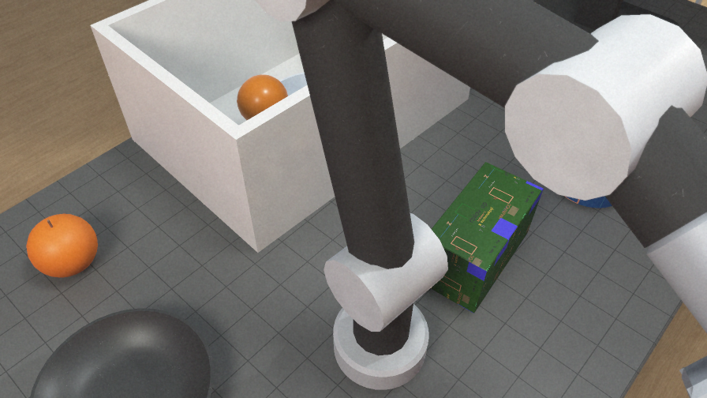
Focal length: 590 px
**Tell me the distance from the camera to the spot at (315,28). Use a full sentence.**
Measured from the camera, the spot at (315,28) is 33.8 cm away.

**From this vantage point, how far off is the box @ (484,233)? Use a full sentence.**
In camera coordinates, the box @ (484,233) has a depth of 58.2 cm.

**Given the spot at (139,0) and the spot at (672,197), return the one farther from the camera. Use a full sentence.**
Of the spot at (139,0) and the spot at (672,197), the one sitting further away is the spot at (139,0).

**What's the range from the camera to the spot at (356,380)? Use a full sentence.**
The spot at (356,380) sits 55.1 cm from the camera.

